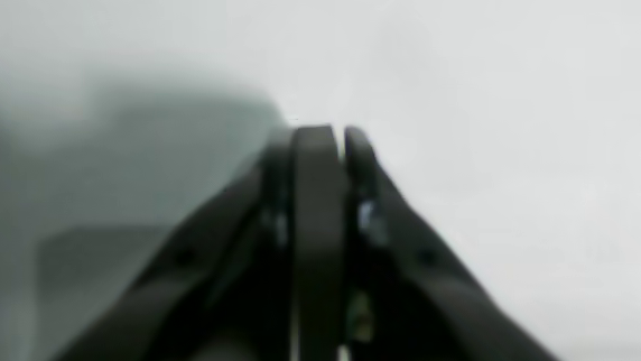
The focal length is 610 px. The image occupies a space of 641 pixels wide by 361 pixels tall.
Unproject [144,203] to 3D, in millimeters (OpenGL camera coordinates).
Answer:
(-41, -5, -142)

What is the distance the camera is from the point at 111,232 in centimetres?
14.4

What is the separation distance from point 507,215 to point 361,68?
44mm

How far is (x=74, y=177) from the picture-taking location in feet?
0.47

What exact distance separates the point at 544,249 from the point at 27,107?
0.12 metres

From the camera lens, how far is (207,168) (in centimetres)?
13.9

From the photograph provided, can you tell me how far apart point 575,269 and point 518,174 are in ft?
0.08

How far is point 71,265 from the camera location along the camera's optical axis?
146 mm

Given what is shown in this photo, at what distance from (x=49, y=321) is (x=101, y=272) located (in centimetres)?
1.9

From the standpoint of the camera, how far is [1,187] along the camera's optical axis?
0.482 feet

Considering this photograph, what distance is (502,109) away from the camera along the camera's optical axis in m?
0.13

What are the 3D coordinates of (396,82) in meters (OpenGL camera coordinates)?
(0.016, 0.021, -0.131)

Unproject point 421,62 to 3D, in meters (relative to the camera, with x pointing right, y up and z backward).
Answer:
(0.022, 0.025, -0.130)

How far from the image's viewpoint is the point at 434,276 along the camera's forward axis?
8.0 centimetres

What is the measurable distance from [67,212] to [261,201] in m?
0.07

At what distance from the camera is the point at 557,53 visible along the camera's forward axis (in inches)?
4.90

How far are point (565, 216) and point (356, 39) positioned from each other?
0.189 ft

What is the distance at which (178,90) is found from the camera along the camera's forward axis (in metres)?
0.14
